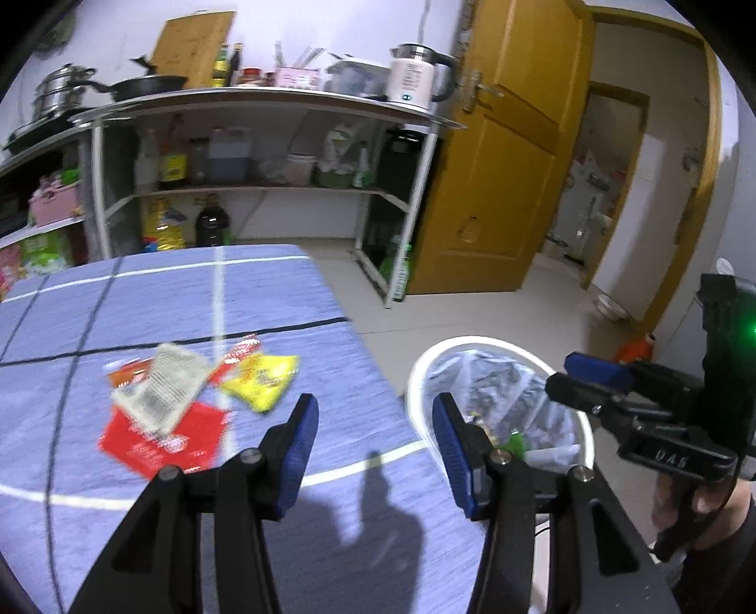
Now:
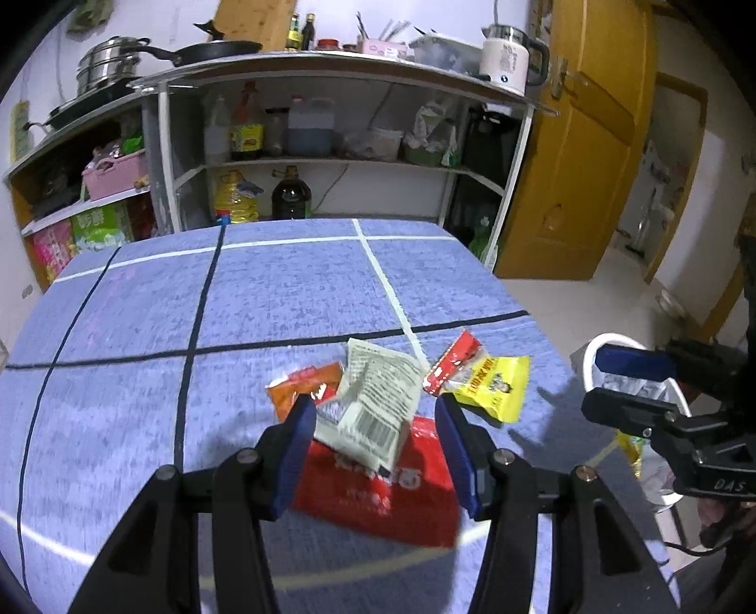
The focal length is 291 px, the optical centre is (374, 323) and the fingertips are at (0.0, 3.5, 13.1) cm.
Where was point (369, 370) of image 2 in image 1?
[158, 363]
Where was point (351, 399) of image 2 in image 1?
[143, 383]
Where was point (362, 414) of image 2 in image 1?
[145, 394]
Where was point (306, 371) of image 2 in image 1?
[131, 365]
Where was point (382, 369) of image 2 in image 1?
[168, 363]
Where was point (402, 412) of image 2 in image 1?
[179, 395]
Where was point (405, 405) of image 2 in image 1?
[183, 390]
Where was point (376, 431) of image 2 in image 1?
[156, 407]
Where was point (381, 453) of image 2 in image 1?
[158, 421]
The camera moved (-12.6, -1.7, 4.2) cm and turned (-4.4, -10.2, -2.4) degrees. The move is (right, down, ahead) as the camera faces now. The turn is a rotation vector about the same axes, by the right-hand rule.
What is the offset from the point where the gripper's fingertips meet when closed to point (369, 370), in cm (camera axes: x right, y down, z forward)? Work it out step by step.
Match in image 1: (158, 363)
Lens distortion: too large to triangulate
Depth by eye ≈ 16.1 cm
Right of the camera = (x − centre x) × depth ÷ focal length = (369 − 374) × 16.1 ÷ 291 = -0.3 cm
Down from the camera = (y − centre y) × depth ÷ focal length = (370 − 323) × 16.1 ÷ 291 = 2.6 cm
From the fingertips = (right, down, depth) − fingertips = (-0.3, 2.6, 16.1) − (0.0, 3.5, 13.1) = (-0.3, -0.9, 3.0) cm
Between the fingers? no
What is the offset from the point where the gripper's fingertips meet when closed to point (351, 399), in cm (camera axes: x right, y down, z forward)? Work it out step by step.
Match in image 1: (143, 383)
Lens distortion: too large to triangulate
Depth by eye ≈ 14.6 cm
Right of the camera = (x − centre x) × depth ÷ focal length = (351 − 374) × 14.6 ÷ 291 = -1.2 cm
Down from the camera = (y − centre y) × depth ÷ focal length = (399 − 323) × 14.6 ÷ 291 = 3.8 cm
From the fingertips = (right, down, depth) − fingertips = (-1.2, 3.8, 14.6) − (0.0, 3.5, 13.1) = (-1.2, 0.3, 1.5) cm
Between the fingers? maybe
